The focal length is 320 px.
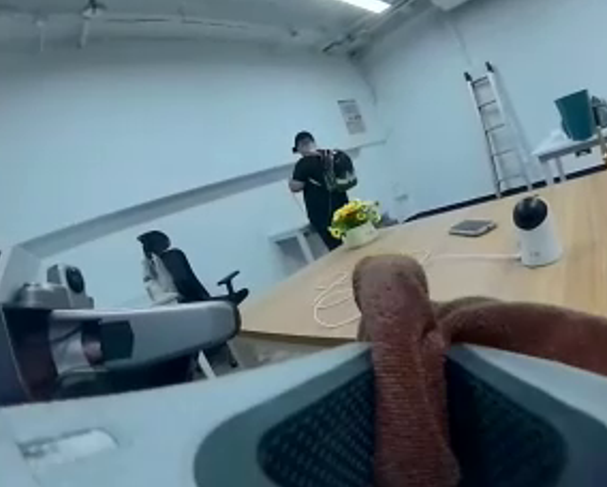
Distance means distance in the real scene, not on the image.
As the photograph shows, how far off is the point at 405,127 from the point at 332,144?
1358 millimetres

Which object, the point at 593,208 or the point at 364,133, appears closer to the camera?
the point at 593,208

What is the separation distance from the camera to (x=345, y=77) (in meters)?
4.546

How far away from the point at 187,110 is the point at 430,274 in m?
3.232

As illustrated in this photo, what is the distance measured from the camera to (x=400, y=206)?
5.023m

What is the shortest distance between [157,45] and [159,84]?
1.422 ft

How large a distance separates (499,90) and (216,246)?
3.917 m

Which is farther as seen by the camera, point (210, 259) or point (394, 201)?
point (394, 201)

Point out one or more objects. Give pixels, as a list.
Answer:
- reddish-brown cloth (402, 340)

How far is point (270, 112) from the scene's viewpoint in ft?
12.282

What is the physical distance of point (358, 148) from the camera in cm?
459.0

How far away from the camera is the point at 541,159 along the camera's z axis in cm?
158.0

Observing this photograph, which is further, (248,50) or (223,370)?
(248,50)

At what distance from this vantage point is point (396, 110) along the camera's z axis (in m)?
4.699

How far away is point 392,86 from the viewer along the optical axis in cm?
461.1

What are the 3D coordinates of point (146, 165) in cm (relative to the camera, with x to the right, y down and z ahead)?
(-145.0, -64.9, 295.4)

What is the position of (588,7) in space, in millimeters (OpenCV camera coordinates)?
(3159, -2756, 2100)

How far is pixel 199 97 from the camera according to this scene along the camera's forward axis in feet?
10.678
